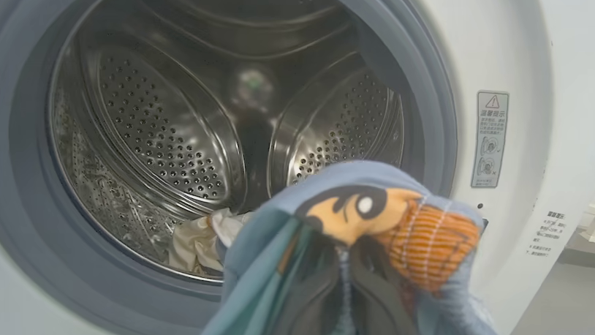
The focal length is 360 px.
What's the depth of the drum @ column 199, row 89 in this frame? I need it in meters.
The drum @ column 199, row 89 sits about 0.584 m away.
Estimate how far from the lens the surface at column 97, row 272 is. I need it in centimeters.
Its depth is about 30.9 cm.
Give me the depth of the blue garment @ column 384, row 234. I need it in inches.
Around 3.0 in.
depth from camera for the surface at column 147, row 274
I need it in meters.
About 0.357 m.
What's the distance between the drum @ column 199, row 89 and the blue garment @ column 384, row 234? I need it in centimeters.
Estimated: 55.0 cm.
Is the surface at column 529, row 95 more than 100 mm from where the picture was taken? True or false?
true
